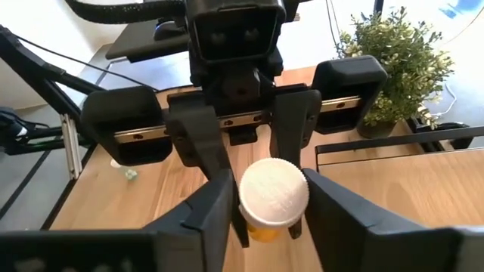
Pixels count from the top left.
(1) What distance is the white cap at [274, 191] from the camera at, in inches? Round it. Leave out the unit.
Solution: 4
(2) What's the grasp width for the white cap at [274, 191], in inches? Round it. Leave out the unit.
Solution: 1
